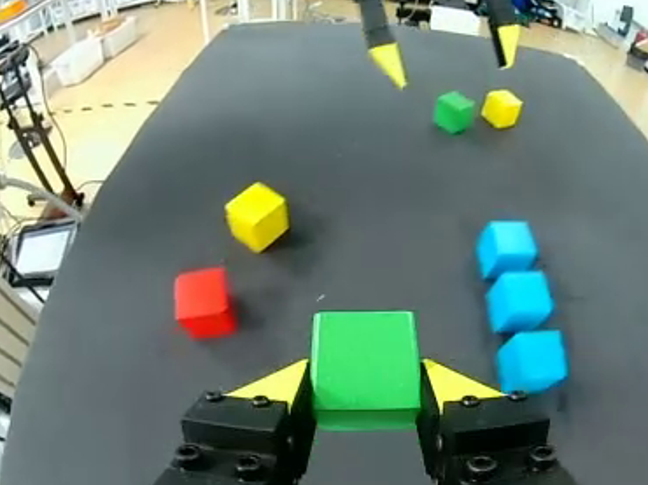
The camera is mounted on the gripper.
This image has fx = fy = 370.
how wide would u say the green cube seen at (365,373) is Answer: 2.8 cm
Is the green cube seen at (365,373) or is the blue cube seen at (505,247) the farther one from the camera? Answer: the blue cube
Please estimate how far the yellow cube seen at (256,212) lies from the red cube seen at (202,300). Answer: 7.2 cm
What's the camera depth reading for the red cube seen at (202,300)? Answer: 19.3 cm
